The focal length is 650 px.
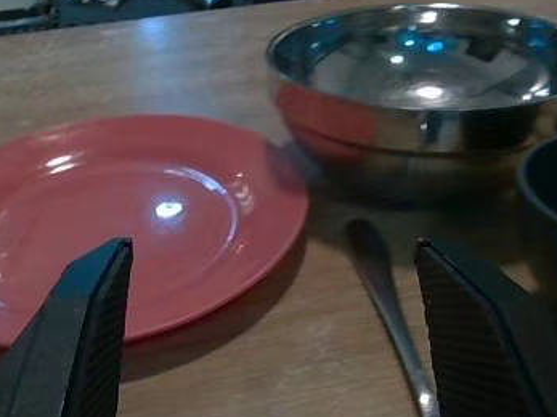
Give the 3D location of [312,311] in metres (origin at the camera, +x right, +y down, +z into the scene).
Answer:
(0.013, 0.042, 0.273)

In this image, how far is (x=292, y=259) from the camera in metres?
0.303

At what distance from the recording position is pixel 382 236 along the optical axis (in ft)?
1.036

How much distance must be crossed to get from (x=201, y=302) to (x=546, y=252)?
0.126 m

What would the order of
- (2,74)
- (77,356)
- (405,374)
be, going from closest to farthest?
(77,356) < (405,374) < (2,74)

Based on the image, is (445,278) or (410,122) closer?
(445,278)

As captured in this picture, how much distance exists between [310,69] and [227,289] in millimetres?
158

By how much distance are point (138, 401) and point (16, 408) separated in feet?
0.568

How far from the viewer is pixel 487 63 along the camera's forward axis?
14.71 inches

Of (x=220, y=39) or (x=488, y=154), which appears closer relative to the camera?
(x=488, y=154)

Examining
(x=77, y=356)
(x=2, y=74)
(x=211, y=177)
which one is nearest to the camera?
(x=77, y=356)

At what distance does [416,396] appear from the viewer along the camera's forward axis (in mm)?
233

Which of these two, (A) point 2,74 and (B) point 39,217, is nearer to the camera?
(B) point 39,217

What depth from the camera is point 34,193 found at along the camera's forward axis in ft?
1.148

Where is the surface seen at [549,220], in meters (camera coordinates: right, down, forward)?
(0.087, 0.003, 0.224)

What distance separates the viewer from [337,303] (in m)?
0.277

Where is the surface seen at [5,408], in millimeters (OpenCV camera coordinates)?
(-29, 21, 68)

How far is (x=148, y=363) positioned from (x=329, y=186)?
148 mm

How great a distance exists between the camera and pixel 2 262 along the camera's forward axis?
29.8cm

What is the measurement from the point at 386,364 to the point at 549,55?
8.05 inches

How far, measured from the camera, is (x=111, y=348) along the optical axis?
9.0 centimetres

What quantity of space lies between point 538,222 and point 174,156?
0.684ft

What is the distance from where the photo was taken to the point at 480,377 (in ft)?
0.290
